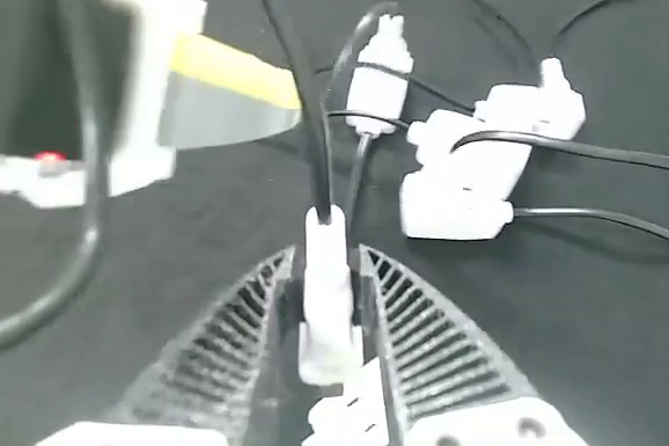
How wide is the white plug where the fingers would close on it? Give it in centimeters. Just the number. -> 1
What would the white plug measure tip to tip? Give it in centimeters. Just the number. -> 4
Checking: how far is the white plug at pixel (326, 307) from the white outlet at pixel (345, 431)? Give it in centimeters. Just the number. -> 13
